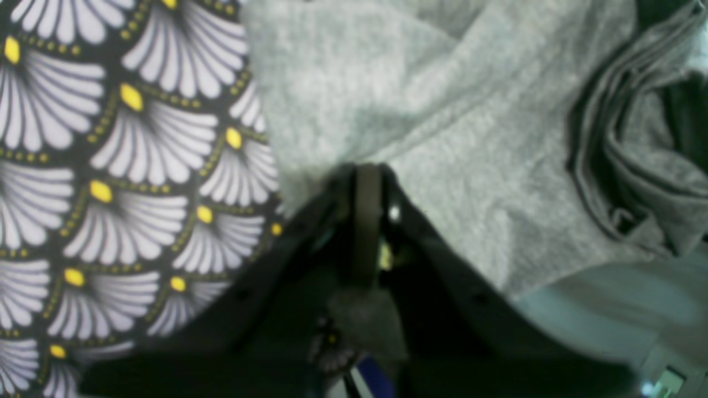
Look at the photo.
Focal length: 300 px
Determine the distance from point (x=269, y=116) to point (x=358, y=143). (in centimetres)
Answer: Approx. 4 cm
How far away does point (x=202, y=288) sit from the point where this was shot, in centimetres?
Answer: Approx. 11 cm
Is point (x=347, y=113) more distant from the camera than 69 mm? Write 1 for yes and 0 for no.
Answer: 1
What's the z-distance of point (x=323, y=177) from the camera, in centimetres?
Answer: Approx. 12 cm
